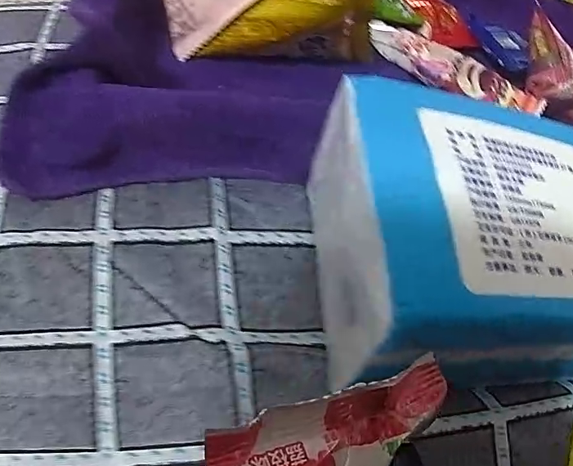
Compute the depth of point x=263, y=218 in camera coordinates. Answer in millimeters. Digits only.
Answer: 186
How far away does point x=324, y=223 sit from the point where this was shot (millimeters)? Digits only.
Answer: 170
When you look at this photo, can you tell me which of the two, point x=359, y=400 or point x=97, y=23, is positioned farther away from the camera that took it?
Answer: point x=97, y=23
